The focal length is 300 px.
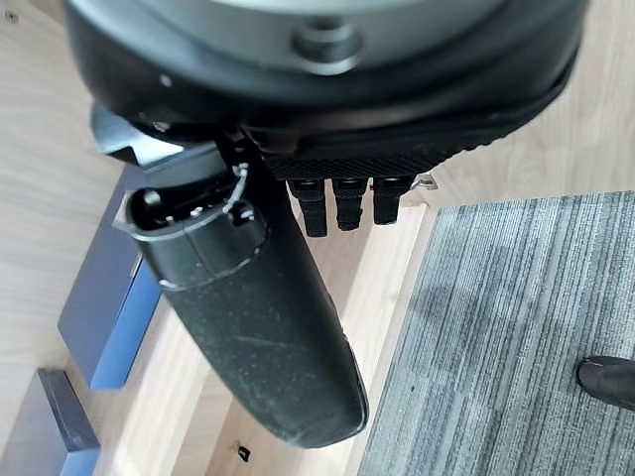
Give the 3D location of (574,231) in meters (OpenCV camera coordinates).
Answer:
(0.439, -0.027, 0.509)

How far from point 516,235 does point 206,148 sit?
62.8 centimetres

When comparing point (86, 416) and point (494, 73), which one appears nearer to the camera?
point (494, 73)

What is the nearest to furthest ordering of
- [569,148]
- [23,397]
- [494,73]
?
[494,73] → [569,148] → [23,397]

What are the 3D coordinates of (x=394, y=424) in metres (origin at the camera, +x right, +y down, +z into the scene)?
(0.150, 0.343, 0.579)

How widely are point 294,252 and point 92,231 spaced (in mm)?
558

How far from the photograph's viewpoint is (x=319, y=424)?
0.095 metres

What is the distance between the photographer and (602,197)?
49.9 centimetres

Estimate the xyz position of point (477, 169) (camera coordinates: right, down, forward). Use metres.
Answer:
(0.231, -0.113, 0.431)

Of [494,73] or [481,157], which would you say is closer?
[494,73]

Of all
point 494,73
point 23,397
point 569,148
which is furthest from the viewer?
point 23,397

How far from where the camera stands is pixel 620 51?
23.4 cm

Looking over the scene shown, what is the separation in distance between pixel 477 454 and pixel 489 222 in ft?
1.342

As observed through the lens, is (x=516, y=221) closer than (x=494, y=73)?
No

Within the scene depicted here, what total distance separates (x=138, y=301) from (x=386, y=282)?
0.423 m

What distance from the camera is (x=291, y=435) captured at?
0.307 feet

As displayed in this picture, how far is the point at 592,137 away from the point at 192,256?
0.440m

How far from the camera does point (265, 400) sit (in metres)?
0.085

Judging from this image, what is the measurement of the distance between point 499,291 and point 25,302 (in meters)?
0.787

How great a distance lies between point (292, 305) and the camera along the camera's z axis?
0.076m

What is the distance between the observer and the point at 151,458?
11.69 inches

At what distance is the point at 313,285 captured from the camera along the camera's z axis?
0.083 metres

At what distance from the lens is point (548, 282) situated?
51.0cm
